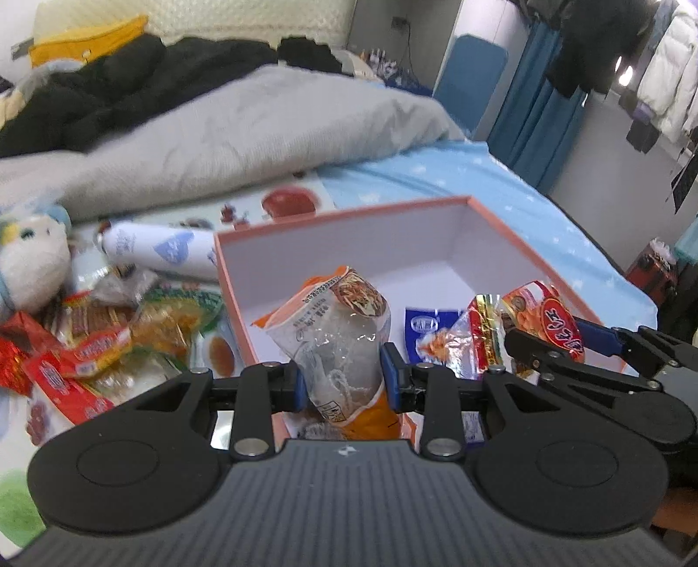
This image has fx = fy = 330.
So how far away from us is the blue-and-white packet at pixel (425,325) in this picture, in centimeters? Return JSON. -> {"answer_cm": 35.5}
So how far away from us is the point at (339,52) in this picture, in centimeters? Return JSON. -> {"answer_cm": 129.1}
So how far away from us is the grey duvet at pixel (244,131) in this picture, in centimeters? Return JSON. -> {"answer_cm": 49.8}
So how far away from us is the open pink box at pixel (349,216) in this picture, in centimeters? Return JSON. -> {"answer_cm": 33.3}
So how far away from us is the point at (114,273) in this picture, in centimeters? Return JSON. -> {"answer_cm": 29.0}
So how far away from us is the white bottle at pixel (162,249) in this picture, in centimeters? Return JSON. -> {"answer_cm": 32.8}
